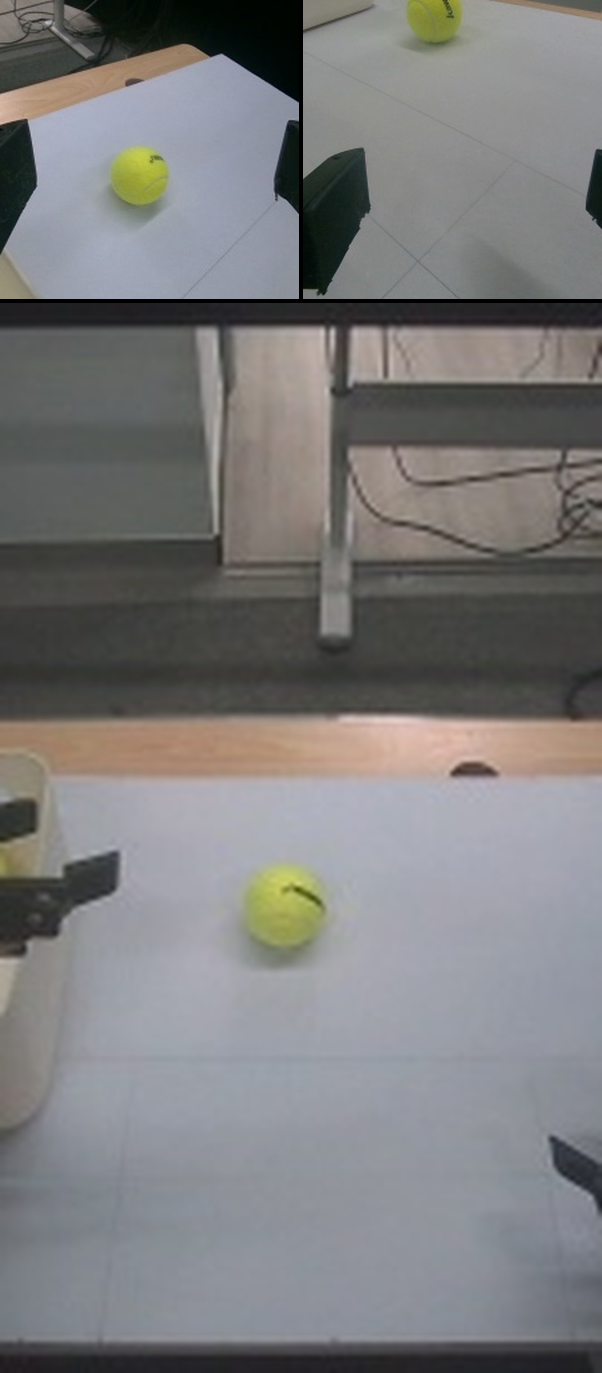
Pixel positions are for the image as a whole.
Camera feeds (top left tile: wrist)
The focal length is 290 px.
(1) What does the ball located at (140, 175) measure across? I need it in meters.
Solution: ~0.064 meters
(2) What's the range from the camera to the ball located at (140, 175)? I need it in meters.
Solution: ~0.301 meters
